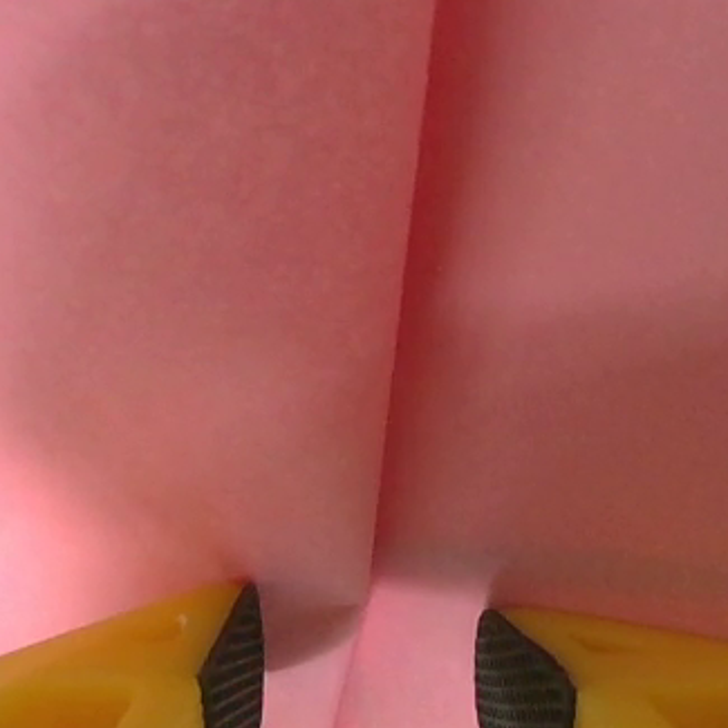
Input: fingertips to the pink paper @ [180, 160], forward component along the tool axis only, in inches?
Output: 0.3 in
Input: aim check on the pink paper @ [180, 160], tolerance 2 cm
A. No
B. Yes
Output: A.
